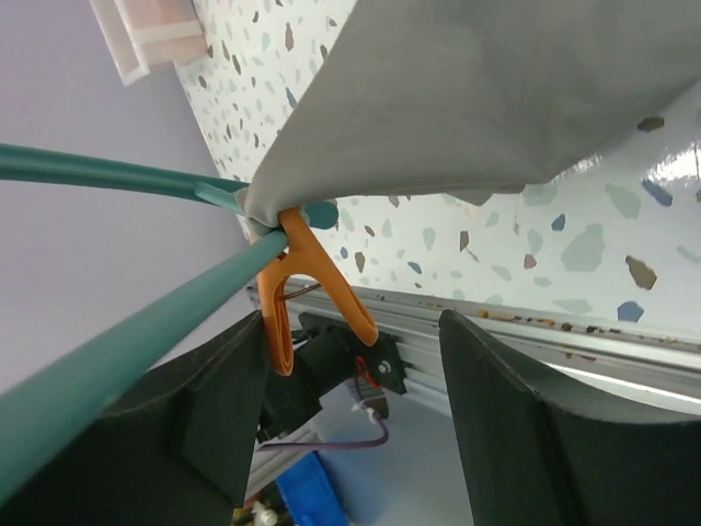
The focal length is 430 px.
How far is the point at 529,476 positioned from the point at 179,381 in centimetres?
6.7

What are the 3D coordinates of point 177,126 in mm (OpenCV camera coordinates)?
(-284, -224, 671)

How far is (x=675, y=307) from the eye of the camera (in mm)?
211

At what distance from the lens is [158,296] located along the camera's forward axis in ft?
2.198

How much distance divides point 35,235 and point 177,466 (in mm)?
654

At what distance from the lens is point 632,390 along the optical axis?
9.77 inches

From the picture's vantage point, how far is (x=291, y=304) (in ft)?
2.007

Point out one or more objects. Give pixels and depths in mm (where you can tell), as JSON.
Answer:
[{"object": "orange clip", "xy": [315, 272], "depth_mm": 120}, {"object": "metal rail", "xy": [527, 341], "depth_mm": 298}, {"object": "underwear", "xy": [471, 99]}]

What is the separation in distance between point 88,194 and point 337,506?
0.696m

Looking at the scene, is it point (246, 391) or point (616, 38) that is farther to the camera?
point (616, 38)

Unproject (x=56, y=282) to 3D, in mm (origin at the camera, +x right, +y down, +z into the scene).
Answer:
(-423, 17, 595)

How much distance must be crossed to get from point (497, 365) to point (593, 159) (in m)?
0.164

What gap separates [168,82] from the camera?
2.163ft

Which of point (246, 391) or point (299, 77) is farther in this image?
point (299, 77)

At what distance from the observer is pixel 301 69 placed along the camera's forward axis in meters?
0.368

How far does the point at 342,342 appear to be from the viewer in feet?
1.644

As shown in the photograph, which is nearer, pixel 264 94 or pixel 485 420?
pixel 485 420

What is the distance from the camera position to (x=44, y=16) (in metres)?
0.573
